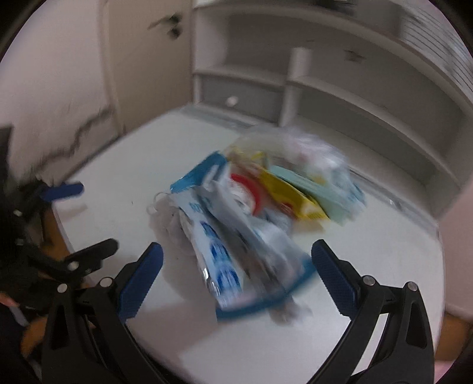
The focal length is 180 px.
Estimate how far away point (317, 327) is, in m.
0.15
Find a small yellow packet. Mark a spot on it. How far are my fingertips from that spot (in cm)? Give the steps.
Where the fingertips would meet: pixel (238, 244), depth: about 12.9 cm
Small yellow packet: pixel (299, 206), depth: about 20.1 cm
Forward = object depth - fingertip depth = 20.1 - 12.9 = 7.2 cm
Right of the fingertips: about 7.1 cm
Down from the fingertips: about -2.3 cm
Total distance = sqrt(forward^2 + right^2 + down^2) = sqrt(7.2^2 + 7.1^2 + (-2.3)^2) = 10.4 cm
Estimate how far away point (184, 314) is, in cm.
15.3
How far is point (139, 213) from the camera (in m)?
0.23
